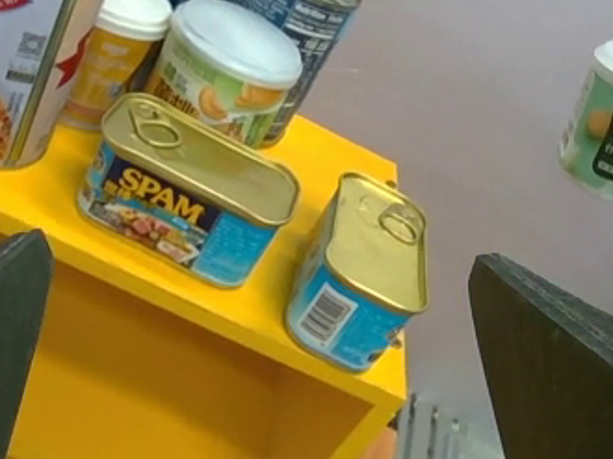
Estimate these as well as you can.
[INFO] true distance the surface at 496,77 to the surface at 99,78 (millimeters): 453
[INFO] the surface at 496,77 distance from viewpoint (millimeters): 715
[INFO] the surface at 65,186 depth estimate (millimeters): 360
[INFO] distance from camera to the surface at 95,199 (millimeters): 340
